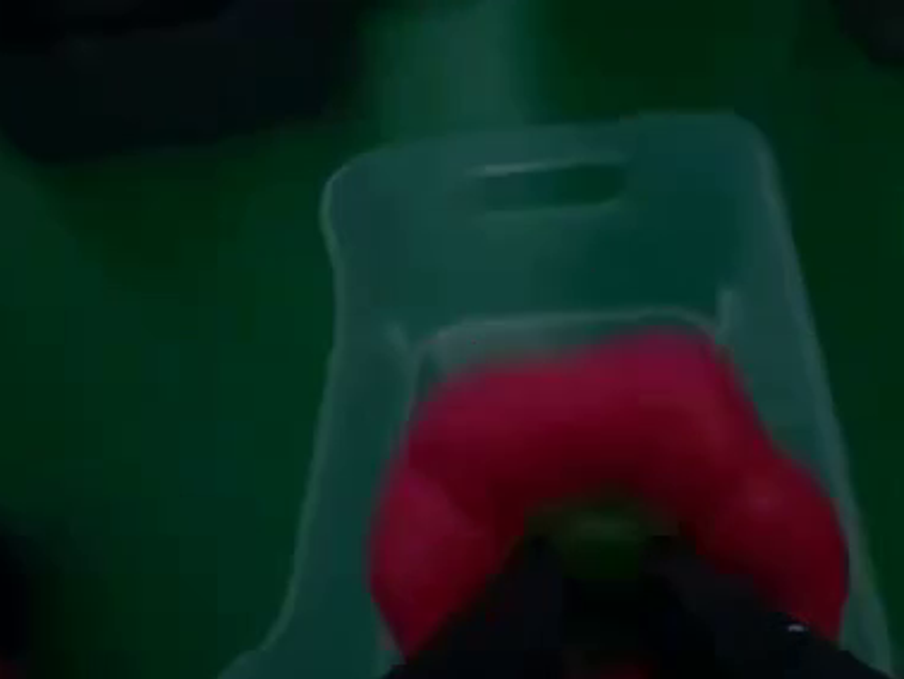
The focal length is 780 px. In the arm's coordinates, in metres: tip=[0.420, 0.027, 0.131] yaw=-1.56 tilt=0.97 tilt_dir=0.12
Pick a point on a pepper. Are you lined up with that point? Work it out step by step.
Pepper: at (594, 467)
Spot straight below the gripper: (605, 567)
Error right in the image ~ 0.000 m
Error up in the image ~ 0.012 m
Image right, in the arm's axes = (cos(yaw), sin(yaw)) = (cos(-1.56), sin(-1.56)) = (0.011, -1.000)
Image up, in the arm's axes = (-sin(yaw), cos(yaw)) = (1.000, 0.011)
Move = error right * image right + error up * image up = 0.000 * (0.011, -1.000) + 0.012 * (1.000, 0.011) = (0.012, 0.000) m
New position = tip + move = (0.420, 0.027) + (0.012, 0.000) = (0.432, 0.027) m
Length of the move = sqrt(0.012**2 + 0.000**2) = 0.012 m
Lined up (within 0.02 m)? 0.012 < 0.02, so yes
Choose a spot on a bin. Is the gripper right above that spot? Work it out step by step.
Bin: at (560, 240)
Spot straight below the gripper: (605, 567)
Error right in the image ~ -0.014 m
Error up in the image ~ 0.169 m
Image right, in the arm's axes = (cos(yaw), sin(yaw)) = (cos(-1.56), sin(-1.56)) = (0.011, -1.000)
Image up, in the arm's axes = (-sin(yaw), cos(yaw)) = (1.000, 0.011)
Move = error right * image right + error up * image up = -0.014 * (0.011, -1.000) + 0.169 * (1.000, 0.011) = (0.169, 0.016) m
New position = tip + move = (0.420, 0.027) + (0.169, 0.016) = (0.589, 0.043) m
Length of the move = sqrt(0.169**2 + 0.016**2) = 0.170 m
Lined up (within 0.02 m)? 0.170 >= 0.02, so no
